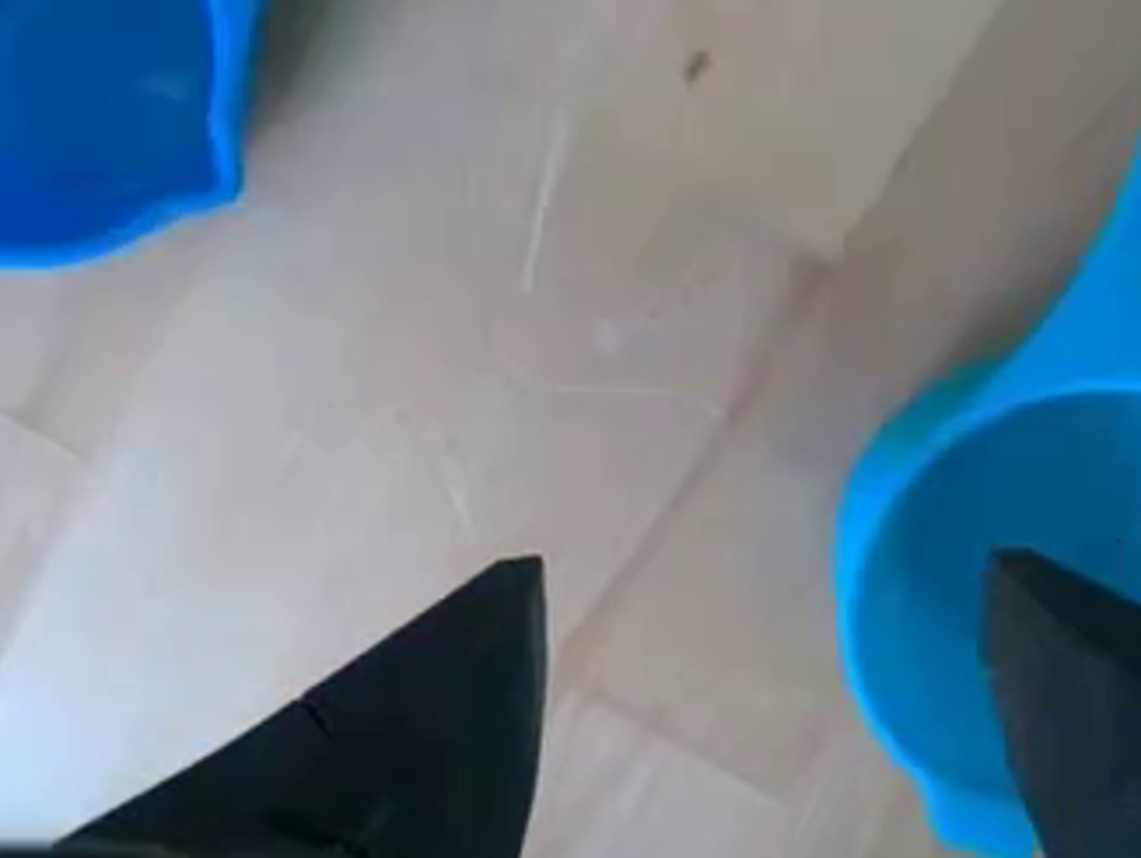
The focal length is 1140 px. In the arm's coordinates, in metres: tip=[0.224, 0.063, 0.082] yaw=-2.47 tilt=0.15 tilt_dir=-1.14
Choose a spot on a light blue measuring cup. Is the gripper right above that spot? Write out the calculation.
Light blue measuring cup: pixel (1114, 453)
Going straight down, the gripper lands at: (719, 401)
Gap right in the image ≈ 0.059 m
Gap up in the image ≈ -0.002 m
Image right, in the arm's axes = (cos(yaw), sin(yaw)) = (cos(-2.47), sin(-2.47)) = (-0.783, -0.622)
Image up, in the arm's axes = (-sin(yaw), cos(yaw)) = (0.622, -0.783)
Move = gap right × image right + gap up × image up = 0.059 × (-0.783, -0.622) + (-0.002) × (0.622, -0.783) = (-0.047, -0.035) m
Target = tip + move = (0.224, 0.063) + (-0.047, -0.035) = (0.177, 0.028) m
Distance to move = √((-0.047)² + (-0.035)²) = 0.059 m
Lined up (within 0.02 m)? 0.059 ≥ 0.02, so no
